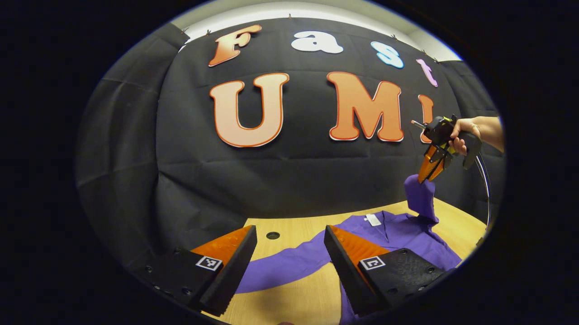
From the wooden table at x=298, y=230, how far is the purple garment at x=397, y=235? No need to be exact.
0.42 m
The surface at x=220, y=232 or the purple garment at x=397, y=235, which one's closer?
The purple garment at x=397, y=235
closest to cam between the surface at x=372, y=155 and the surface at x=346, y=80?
The surface at x=346, y=80
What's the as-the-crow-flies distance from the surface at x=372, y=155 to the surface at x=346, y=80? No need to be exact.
0.39 m
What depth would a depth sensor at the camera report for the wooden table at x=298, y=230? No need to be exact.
0.55 m
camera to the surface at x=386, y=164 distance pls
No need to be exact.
0.57 m
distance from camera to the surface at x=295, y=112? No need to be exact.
0.52 m
